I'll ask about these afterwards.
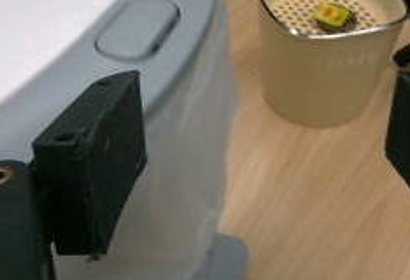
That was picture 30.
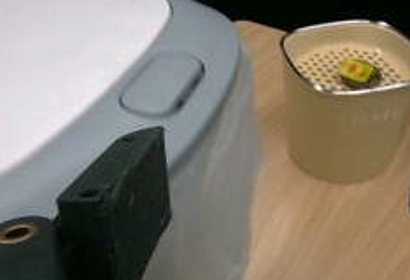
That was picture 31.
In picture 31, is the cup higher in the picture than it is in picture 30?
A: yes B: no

B

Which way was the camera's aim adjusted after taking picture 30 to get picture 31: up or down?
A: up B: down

A

